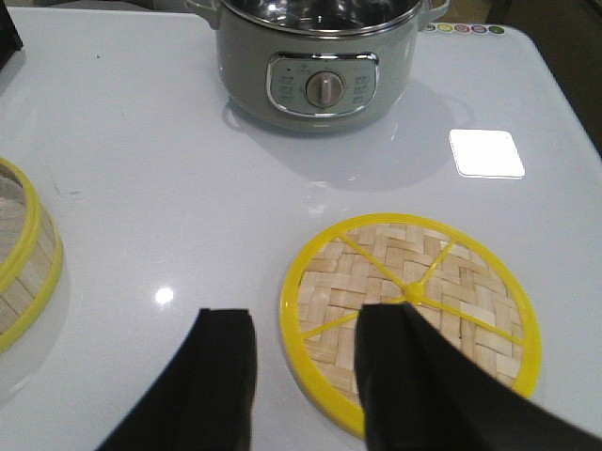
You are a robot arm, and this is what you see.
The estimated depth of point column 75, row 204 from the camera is 19.2 inches.
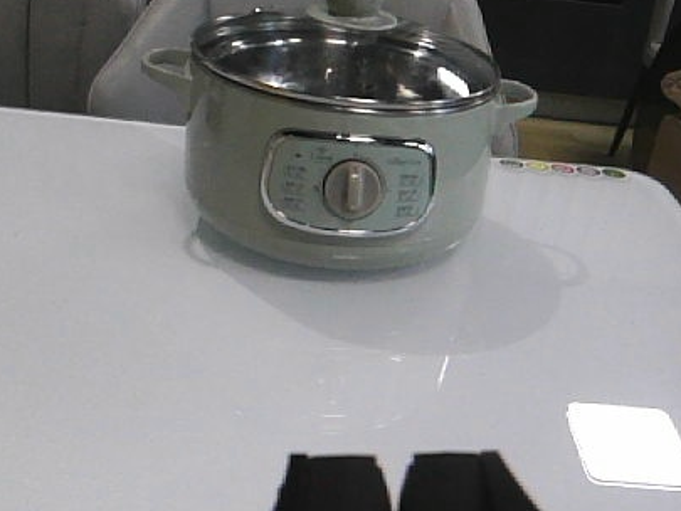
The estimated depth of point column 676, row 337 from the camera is 23.6 inches.
